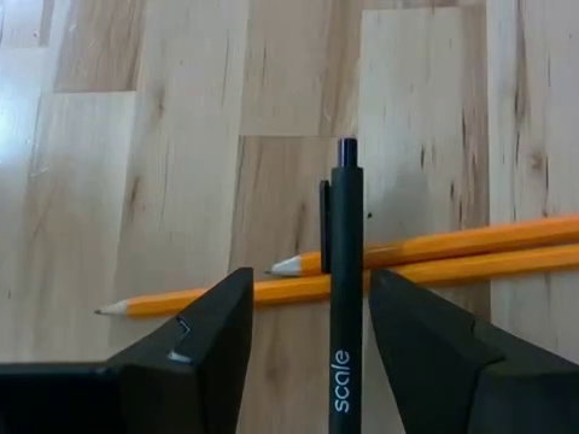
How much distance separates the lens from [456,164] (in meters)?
0.134

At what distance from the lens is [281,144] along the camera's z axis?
0.474 ft

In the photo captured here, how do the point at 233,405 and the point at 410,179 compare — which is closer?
the point at 233,405

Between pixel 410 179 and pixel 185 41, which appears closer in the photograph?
pixel 410 179

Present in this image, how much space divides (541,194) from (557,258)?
0.071ft

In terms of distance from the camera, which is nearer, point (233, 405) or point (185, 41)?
point (233, 405)

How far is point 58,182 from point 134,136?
3.7cm

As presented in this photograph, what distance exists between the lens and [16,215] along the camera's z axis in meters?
0.156

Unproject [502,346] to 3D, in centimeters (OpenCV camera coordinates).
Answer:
(3.5, 2.1, 6.3)

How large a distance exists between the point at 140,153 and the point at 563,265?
0.499ft

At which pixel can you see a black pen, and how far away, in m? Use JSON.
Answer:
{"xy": [345, 265], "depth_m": 0.114}

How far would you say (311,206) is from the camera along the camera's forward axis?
0.456 feet

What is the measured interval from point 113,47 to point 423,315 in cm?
16.0

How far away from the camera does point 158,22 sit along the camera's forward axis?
16.1cm

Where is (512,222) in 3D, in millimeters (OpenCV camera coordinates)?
(73, 2, 128)

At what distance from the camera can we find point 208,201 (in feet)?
0.475

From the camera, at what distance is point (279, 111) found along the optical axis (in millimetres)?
147

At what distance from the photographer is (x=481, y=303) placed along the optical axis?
12.6 cm
